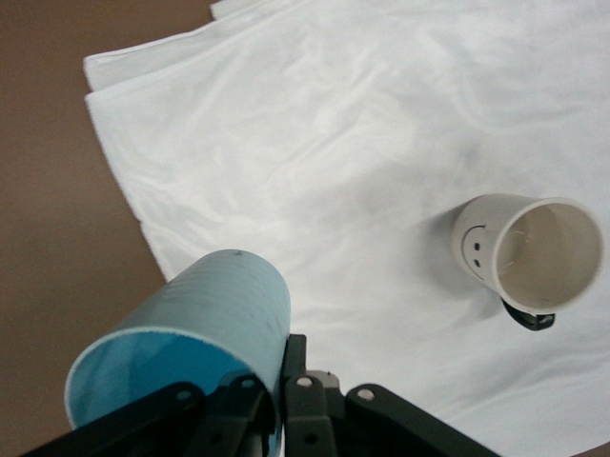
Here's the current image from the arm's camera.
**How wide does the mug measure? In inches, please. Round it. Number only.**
4

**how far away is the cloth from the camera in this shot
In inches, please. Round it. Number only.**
13

